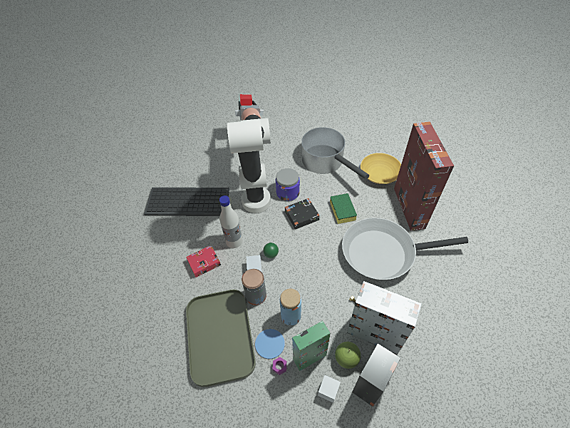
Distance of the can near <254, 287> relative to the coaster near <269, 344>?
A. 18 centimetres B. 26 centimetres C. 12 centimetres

A

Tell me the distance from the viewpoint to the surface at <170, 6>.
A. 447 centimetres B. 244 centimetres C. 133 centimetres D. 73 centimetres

B

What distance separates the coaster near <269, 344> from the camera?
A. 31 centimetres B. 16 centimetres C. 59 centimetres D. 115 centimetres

D

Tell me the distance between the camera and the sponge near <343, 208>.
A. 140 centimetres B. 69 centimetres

A

